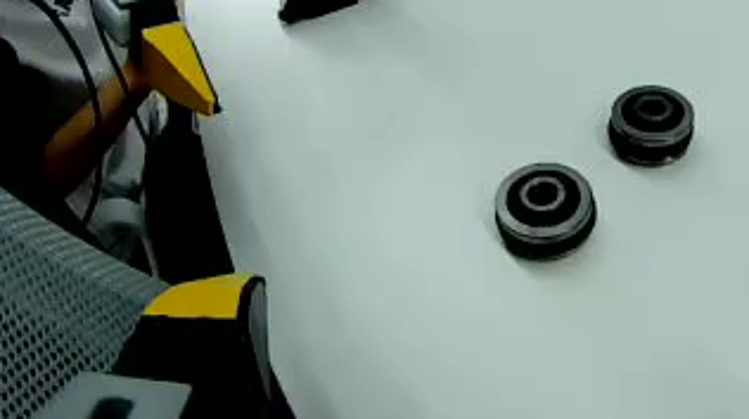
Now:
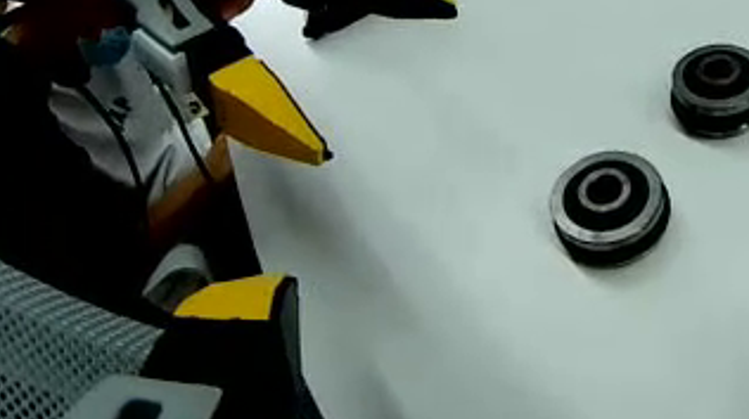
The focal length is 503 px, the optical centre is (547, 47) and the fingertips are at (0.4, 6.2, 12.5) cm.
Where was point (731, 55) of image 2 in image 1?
[665, 97]
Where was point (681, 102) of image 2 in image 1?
[617, 131]
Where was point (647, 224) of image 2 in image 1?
[576, 226]
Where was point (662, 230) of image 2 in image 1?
[588, 234]
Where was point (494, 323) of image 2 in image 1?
[433, 295]
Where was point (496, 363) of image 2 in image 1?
[433, 330]
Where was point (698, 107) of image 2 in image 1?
[631, 137]
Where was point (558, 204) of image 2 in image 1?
[501, 200]
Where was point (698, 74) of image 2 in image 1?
[635, 109]
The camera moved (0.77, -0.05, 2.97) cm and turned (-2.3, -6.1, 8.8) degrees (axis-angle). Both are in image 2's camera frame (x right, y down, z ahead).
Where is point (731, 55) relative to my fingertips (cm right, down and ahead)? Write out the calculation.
In image 1: (665, 97)
Lens distortion: small
Without the rotation = (665, 97) rotated by (2.3, 6.1, -8.8) degrees = (728, 55)
Parallax in x = 728 − 731 = -3 px, too small to triangulate
Depth ≈ 21.1 cm
Right of the camera ≈ 8.1 cm
Down from the camera ≈ 0.4 cm
From the fingertips = (right, down, depth) − fingertips = (8.1, 0.4, 21.1) − (0.4, 6.2, 12.5) = (7.7, -5.8, 8.6) cm
Would the fingertips close on that exact spot? no
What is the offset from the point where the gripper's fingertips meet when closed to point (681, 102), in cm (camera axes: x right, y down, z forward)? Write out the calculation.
In image 1: (617, 131)
Lens distortion: small
Without the rotation = (617, 131) rotated by (2.3, 6.1, -8.8) degrees = (683, 96)
Parallax in y = 96 − 102 = -6 px, too small to triangulate
Depth ≈ 20.2 cm
Right of the camera = (x − centre x) × depth / focal length = (681 − 547) × 20.2 / 503 = 5.4 cm
Down from the camera = (y − centre y) × depth / focal length = (102 − 47) × 20.2 / 503 = 2.2 cm
From the fingertips = (right, down, depth) − fingertips = (5.4, 2.2, 20.2) − (0.4, 6.2, 12.5) = (5.0, -4.0, 7.7) cm
Would the fingertips close on that exact spot? no
